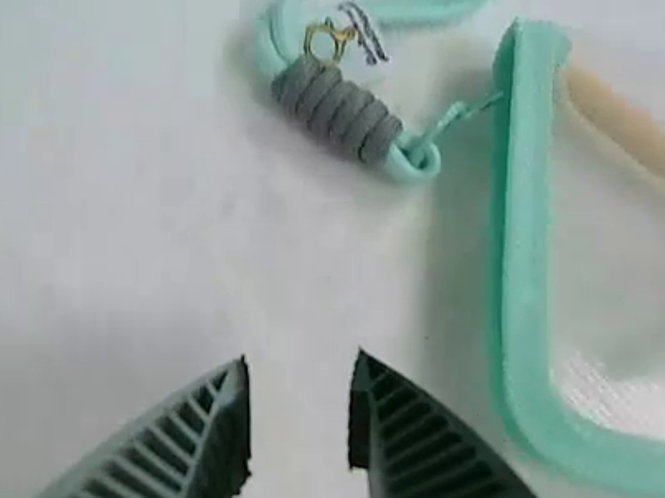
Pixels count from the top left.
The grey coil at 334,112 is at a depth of 231 millimetres.
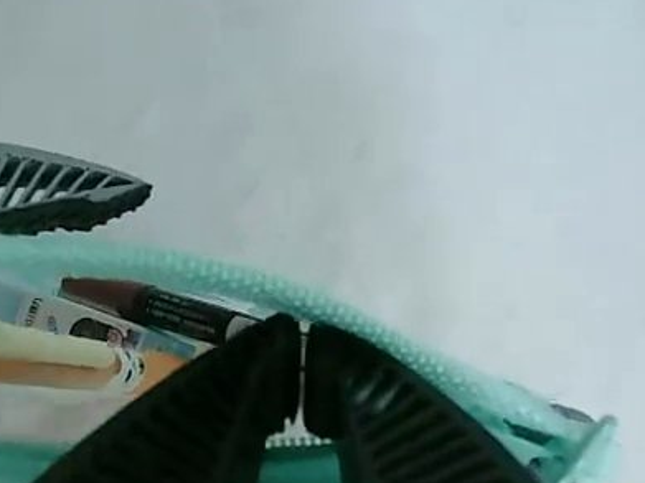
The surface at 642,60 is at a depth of 316 millimetres.
